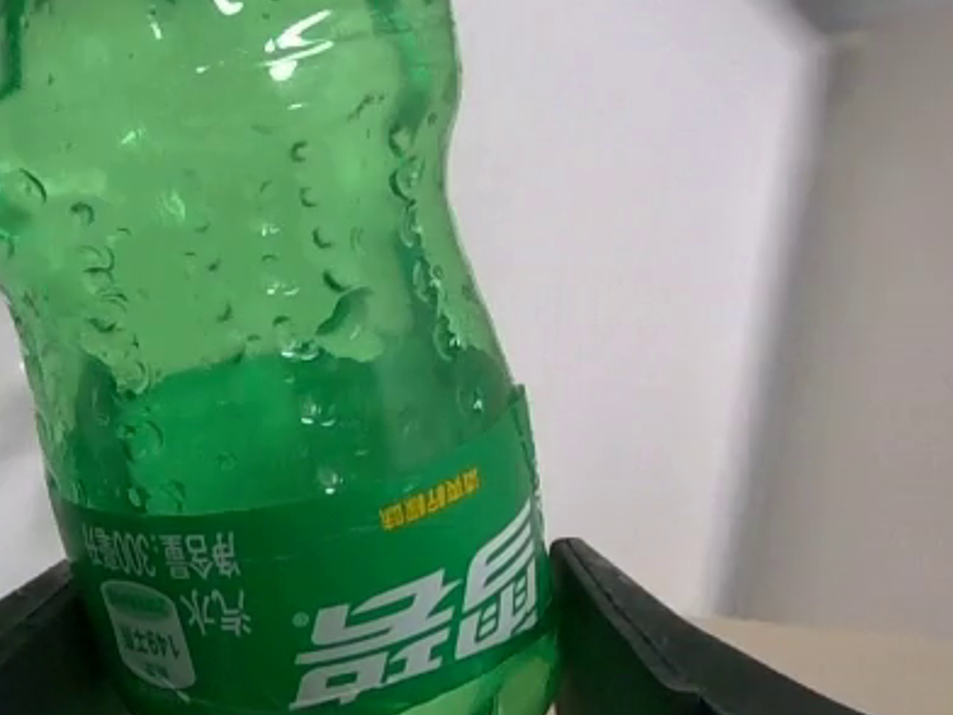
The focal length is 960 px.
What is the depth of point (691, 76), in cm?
64.1
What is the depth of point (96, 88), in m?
0.091
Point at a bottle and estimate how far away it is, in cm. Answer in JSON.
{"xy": [168, 74], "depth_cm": 9.1}
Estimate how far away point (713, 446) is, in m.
0.664
